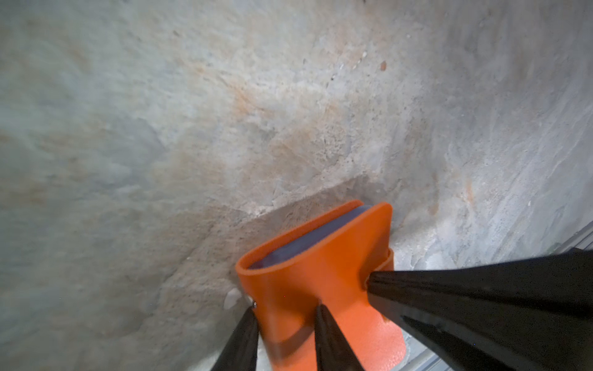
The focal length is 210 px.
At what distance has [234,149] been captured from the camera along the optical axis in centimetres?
7.6

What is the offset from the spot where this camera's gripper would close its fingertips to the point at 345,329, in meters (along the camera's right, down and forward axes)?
(0.031, 0.012, 0.011)

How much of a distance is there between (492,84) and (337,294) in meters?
0.163

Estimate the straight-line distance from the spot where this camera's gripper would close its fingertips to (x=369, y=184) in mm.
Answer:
74

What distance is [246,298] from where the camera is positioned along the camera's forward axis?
0.093m

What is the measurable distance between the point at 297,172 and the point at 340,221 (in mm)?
31

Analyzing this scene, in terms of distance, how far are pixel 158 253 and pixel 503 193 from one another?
10.41 inches

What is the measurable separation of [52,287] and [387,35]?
0.152 metres

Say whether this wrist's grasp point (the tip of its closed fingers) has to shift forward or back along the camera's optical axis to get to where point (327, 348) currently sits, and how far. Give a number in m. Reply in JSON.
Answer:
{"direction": "back", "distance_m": 0.026}

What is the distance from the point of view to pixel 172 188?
0.230 feet

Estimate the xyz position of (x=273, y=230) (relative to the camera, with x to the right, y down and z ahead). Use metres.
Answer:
(-0.005, 0.013, 0.091)

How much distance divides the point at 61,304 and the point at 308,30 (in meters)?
0.120

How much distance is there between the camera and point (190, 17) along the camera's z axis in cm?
6.1

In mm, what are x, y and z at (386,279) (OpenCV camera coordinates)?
(46, 35, 94)

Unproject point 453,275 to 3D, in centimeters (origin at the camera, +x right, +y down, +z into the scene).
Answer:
(6.4, 2.7, 7.8)

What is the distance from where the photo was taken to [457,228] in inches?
6.43

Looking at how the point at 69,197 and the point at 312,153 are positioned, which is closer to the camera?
the point at 69,197

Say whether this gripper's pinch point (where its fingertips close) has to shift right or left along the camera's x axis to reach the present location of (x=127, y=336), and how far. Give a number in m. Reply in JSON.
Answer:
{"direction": "left", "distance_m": 0.057}

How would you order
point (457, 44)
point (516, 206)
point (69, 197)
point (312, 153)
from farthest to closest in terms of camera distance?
point (516, 206)
point (457, 44)
point (312, 153)
point (69, 197)

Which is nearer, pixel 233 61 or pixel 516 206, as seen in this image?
pixel 233 61

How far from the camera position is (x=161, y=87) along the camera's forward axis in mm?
62

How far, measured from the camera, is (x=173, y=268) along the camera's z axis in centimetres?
7.6

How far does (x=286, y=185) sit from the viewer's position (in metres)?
0.088

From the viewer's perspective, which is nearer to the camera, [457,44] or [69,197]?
[69,197]

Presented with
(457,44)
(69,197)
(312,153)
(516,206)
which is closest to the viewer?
(69,197)

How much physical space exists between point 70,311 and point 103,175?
43 millimetres

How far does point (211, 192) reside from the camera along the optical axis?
0.076 meters
